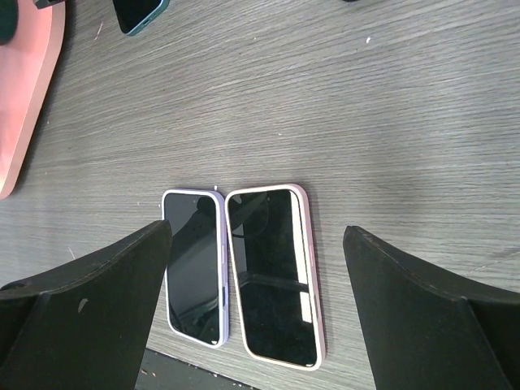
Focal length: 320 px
If you want to line up with the teal phone, is it a left or a right move?

left

Need depth of the teal phone from the camera. In cm, please.

32.2

